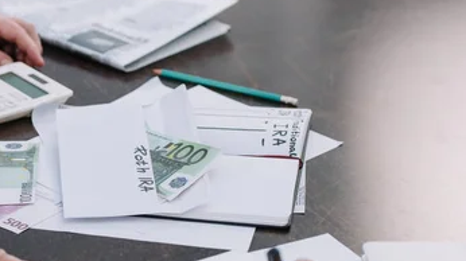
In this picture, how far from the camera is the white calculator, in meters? 1.29 metres
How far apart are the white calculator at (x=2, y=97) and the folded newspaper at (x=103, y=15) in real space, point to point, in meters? 0.22 metres
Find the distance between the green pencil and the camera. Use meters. 1.31 metres
